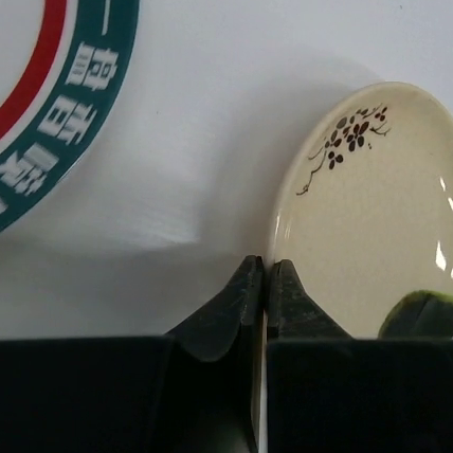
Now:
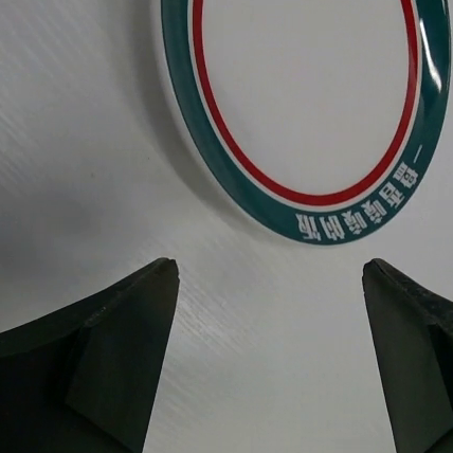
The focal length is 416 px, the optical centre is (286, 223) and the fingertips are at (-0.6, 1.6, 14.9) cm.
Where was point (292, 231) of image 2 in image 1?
out of view
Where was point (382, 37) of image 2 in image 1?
out of view
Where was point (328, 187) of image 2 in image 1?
out of view
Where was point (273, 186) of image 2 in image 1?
out of view
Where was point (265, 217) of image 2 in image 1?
out of view
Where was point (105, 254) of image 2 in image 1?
out of view
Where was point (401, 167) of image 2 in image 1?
[81, 56]
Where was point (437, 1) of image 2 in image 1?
out of view
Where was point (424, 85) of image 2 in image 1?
out of view
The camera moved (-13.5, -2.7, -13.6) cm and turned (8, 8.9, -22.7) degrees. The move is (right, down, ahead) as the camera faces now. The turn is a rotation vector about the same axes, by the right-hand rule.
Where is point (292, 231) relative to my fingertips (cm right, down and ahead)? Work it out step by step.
In image 1: out of view, so can't triangulate
Depth by eye ≈ 20.5 cm
Right of the camera = (x − centre x) × depth / focal length = (292 − 286) × 20.5 / 416 = 0.3 cm
Down from the camera = (y − centre y) × depth / focal length = (231 − 223) × 20.5 / 416 = 0.4 cm
Offset = (right, down, depth) − fingertips = (0.3, 0.4, 20.5) − (-0.6, 1.6, 14.9) = (0.9, -1.2, 5.6) cm
Is that point where the fingertips would close? no
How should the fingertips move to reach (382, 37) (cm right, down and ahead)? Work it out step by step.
In image 1: out of view, so can't triangulate
Depth by eye ≈ 24.2 cm
Right of the camera = (x − centre x) × depth / focal length = (382 − 286) × 24.2 / 416 = 5.6 cm
Down from the camera = (y − centre y) × depth / focal length = (37 − 223) × 24.2 / 416 = -10.8 cm
Offset = (right, down, depth) − fingertips = (5.6, -10.8, 24.2) − (-0.6, 1.6, 14.9) = (6.2, -12.4, 9.3) cm
Is that point where the fingertips would close? no
